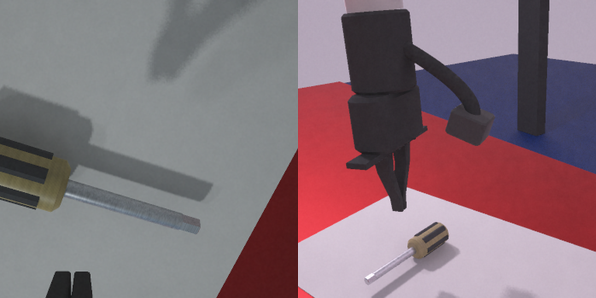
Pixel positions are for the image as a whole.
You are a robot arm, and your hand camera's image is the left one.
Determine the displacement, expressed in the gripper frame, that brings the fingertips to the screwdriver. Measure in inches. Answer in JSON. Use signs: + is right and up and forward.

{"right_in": -0.7, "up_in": 0.7, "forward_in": 1.7}

